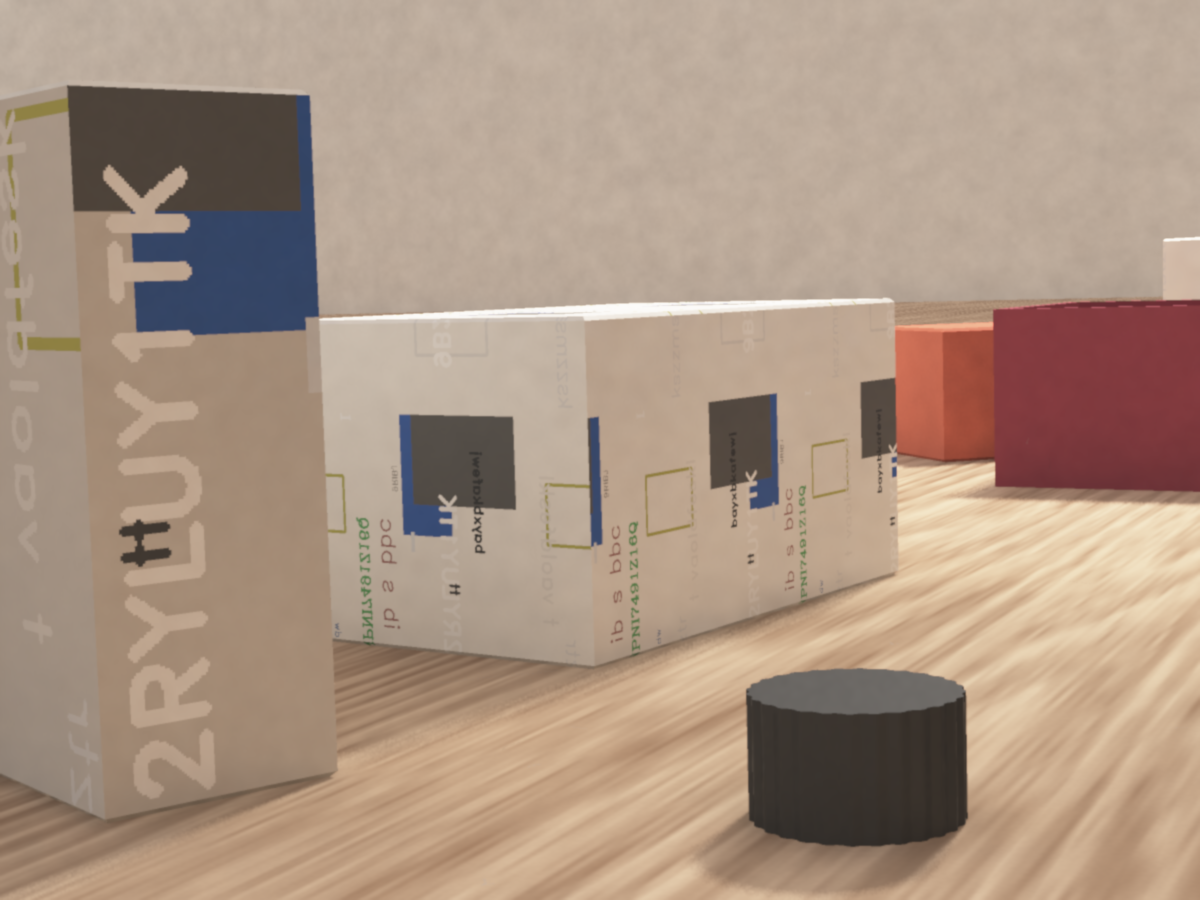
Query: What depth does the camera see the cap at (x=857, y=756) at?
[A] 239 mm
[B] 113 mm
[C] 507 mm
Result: A
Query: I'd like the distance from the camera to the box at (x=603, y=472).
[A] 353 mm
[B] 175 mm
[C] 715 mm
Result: A
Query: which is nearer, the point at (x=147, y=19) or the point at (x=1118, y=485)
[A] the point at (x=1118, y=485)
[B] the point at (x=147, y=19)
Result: A
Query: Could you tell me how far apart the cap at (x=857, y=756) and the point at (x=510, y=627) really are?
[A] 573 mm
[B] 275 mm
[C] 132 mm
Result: C
